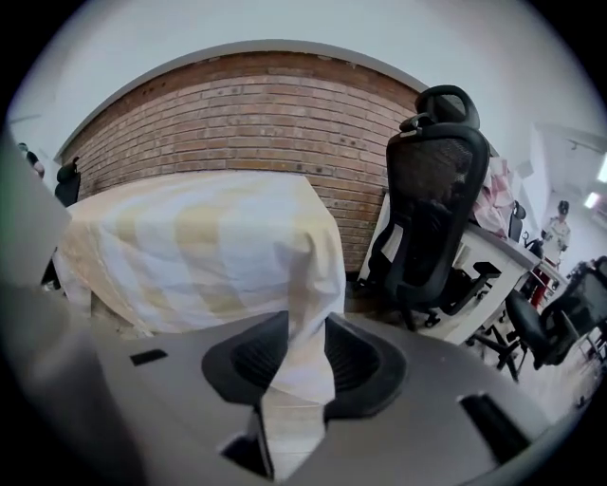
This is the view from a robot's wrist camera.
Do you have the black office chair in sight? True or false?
True.
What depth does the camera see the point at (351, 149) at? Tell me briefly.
697 millimeters.
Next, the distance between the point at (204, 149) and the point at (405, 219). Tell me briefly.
About 1066 millimeters apart.
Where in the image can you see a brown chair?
I'd need a view that shows the brown chair, and this one doesn't.
